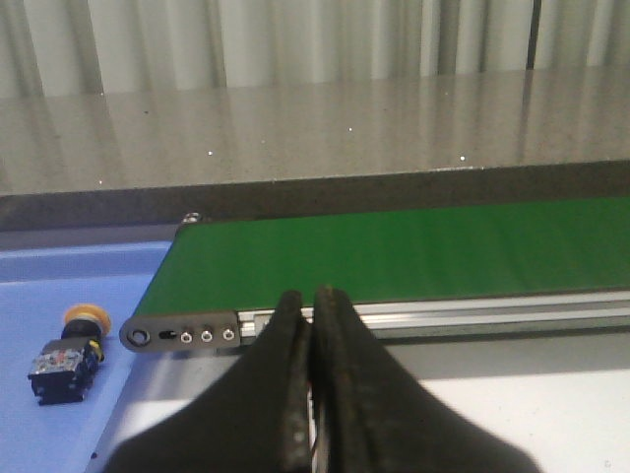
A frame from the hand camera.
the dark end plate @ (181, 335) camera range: 33cm
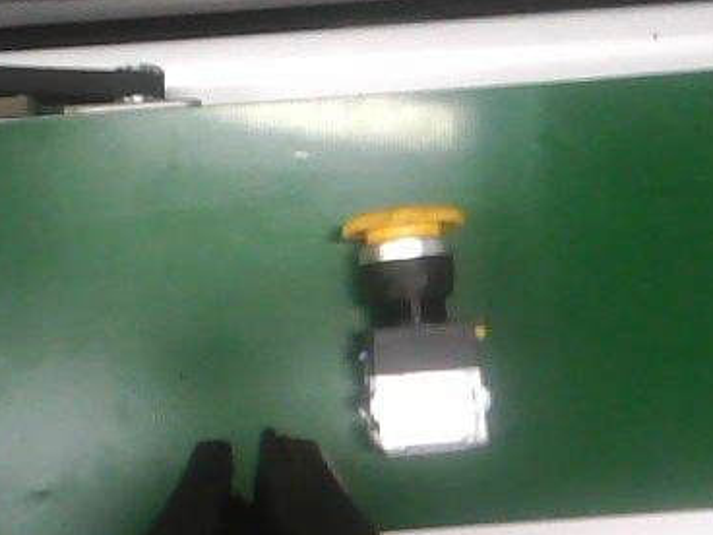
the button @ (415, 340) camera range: 30cm
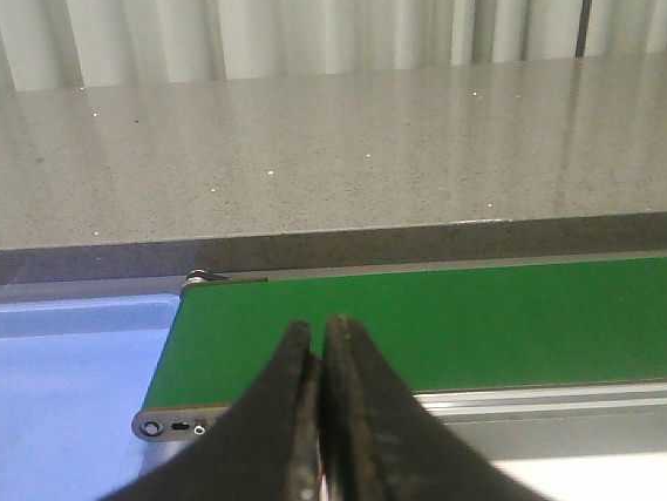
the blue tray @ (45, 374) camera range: 53cm
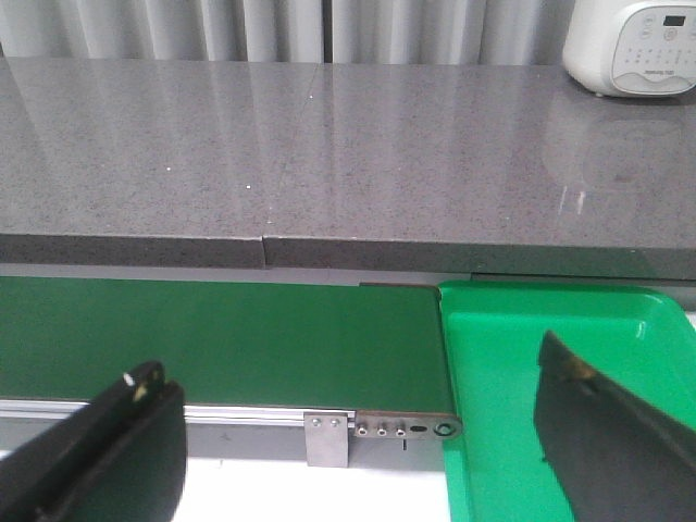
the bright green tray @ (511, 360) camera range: 54cm
